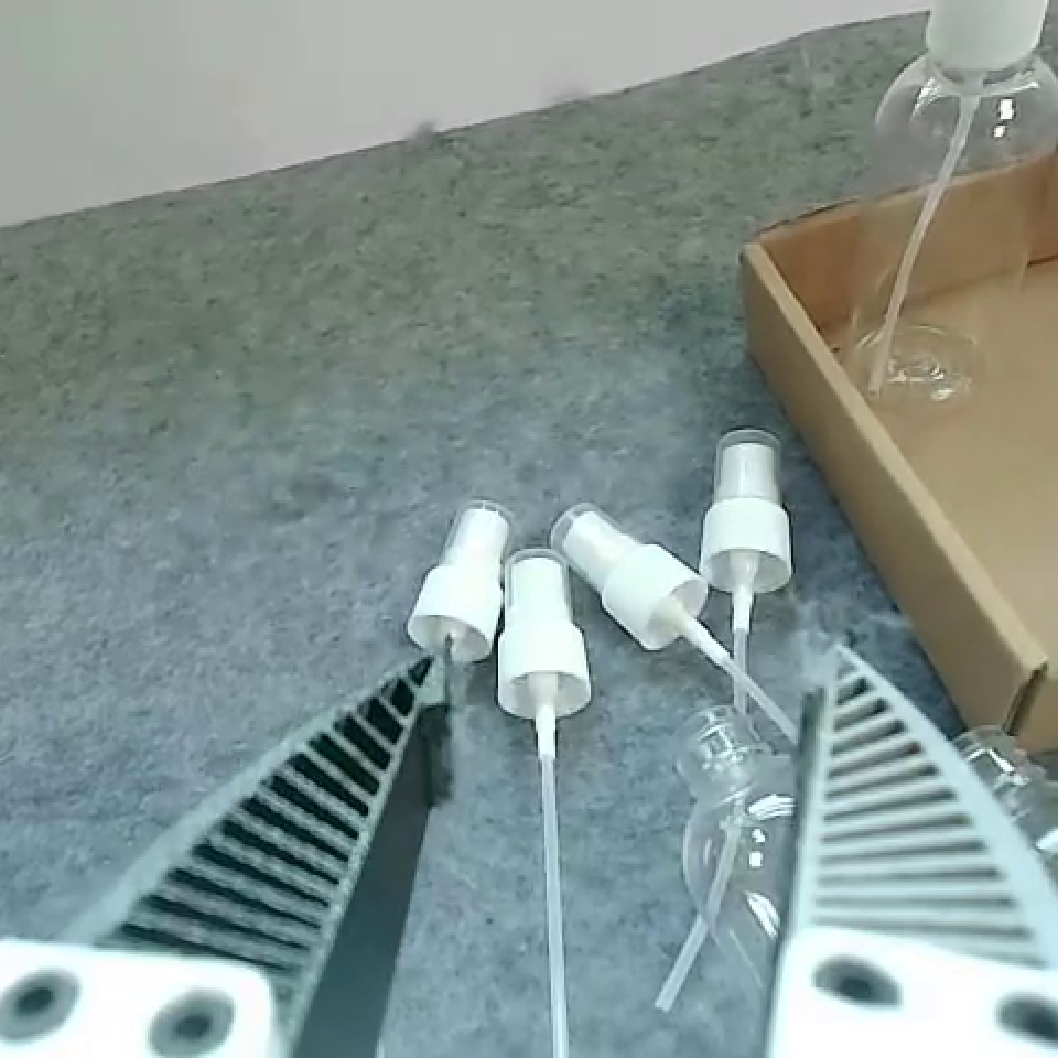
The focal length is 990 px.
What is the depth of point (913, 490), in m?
0.22
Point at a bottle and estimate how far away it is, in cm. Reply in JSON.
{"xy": [977, 109], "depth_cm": 22.2}
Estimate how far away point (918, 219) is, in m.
0.24
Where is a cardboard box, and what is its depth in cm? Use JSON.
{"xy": [1017, 516], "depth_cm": 25.9}
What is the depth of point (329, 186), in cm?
42.9
